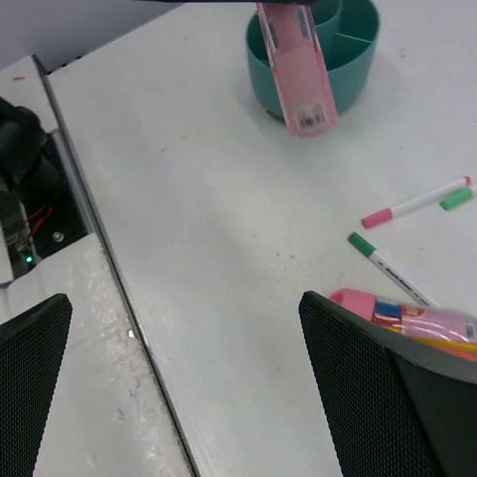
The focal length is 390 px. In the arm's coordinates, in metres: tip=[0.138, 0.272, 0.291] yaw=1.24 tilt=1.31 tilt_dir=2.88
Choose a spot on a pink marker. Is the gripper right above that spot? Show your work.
Pink marker: pixel (409, 206)
Going straight down, the gripper lands at: (252, 373)
Gap right in the picture ≈ 0.183 m
Gap up in the picture ≈ 0.171 m
Picture right, in the arm's axes = (cos(yaw), sin(yaw)) = (cos(1.24), sin(1.24)) = (0.325, 0.946)
Picture up, in the arm's axes = (-sin(yaw), cos(yaw)) = (-0.946, 0.325)
Move = gap right * picture right + gap up * picture up = 0.183 * (0.325, 0.946) + 0.171 * (-0.946, 0.325) = (-0.102, 0.229) m
New position = tip + move = (0.138, 0.272) + (-0.102, 0.229) = (0.036, 0.501) m
Distance to move = sqrt((-0.102)^2 + 0.229^2) = 0.251 m
Lined up (within 0.02 m)? 0.251 >= 0.02, so no
